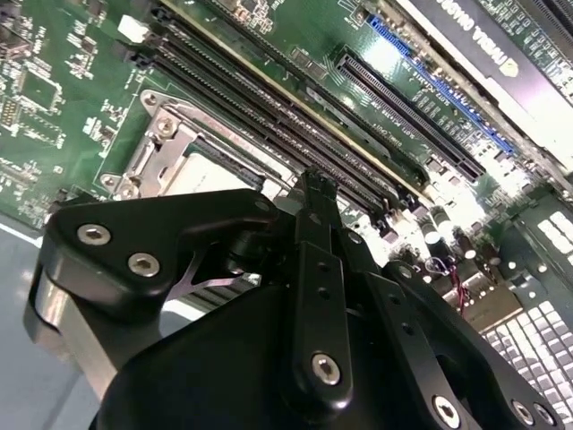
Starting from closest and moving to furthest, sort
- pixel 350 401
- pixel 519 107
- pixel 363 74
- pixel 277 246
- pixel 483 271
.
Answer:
pixel 350 401, pixel 519 107, pixel 277 246, pixel 363 74, pixel 483 271

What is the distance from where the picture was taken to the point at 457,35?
0.083m

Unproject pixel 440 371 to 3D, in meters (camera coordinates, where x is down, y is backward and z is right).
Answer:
(0.034, -0.075, 0.033)

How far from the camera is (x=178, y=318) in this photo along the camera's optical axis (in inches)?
9.60

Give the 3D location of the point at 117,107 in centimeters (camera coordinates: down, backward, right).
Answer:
(-5.1, -16.9, -8.0)

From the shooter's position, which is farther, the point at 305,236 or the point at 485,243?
the point at 485,243

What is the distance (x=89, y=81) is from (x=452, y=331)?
0.585ft

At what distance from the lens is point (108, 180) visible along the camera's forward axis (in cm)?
19.5

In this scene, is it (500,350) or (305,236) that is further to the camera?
(500,350)

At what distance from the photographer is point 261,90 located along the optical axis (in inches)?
6.24

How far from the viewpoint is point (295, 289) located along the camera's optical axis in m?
0.083

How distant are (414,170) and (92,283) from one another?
5.94 inches

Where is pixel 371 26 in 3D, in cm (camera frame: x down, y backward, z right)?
(-7.6, -14.4, 3.5)

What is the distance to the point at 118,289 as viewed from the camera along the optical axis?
2.71 inches

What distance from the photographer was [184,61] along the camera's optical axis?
152 mm

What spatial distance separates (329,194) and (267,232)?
47mm

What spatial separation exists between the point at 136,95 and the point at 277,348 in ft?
0.467

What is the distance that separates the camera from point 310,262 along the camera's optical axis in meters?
0.093

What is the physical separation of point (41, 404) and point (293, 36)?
20.2 cm

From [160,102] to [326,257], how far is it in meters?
0.116

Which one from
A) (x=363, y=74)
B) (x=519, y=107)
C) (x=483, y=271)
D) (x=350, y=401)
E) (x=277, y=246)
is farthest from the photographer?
(x=483, y=271)

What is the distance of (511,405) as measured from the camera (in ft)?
0.249

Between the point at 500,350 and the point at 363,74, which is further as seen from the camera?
the point at 500,350
